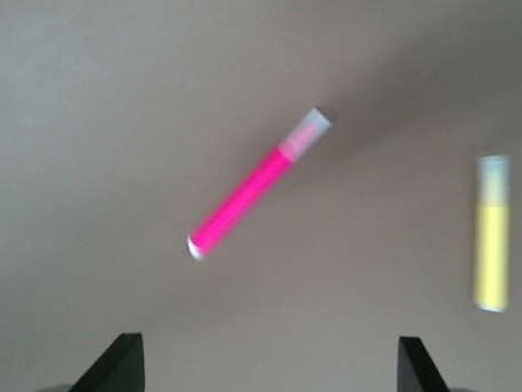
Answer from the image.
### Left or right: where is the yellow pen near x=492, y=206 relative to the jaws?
right

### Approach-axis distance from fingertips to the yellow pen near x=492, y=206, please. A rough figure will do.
roughly 17 cm

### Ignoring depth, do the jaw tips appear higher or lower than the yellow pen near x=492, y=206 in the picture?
lower

